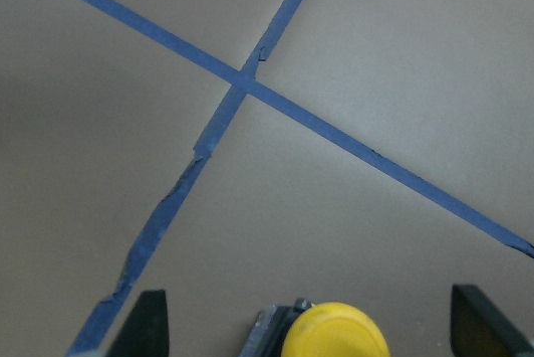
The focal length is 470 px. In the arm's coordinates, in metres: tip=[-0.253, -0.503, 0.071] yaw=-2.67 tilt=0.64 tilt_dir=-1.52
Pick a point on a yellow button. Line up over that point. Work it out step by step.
Yellow button: at (332, 336)
Going straight down, the gripper lands at: (253, 317)
Gap right in the picture ~ 0.006 m
Gap up in the picture ~ -0.013 m
Picture right, in the arm's axes = (cos(yaw), sin(yaw)) = (cos(-2.67), sin(-2.67)) = (-0.891, -0.454)
Picture up, in the arm's axes = (-sin(yaw), cos(yaw)) = (0.454, -0.891)
Move = gap right * picture right + gap up * picture up = 0.006 * (-0.891, -0.454) + (-0.013) * (0.454, -0.891) = (-0.011, 0.009) m
New position = tip + move = (-0.253, -0.503) + (-0.011, 0.009) = (-0.264, -0.494) m
Length of the move = sqrt((-0.011)**2 + 0.009**2) = 0.014 m
Lined up to begin with (within 0.02 m)? 0.014 < 0.02, so yes
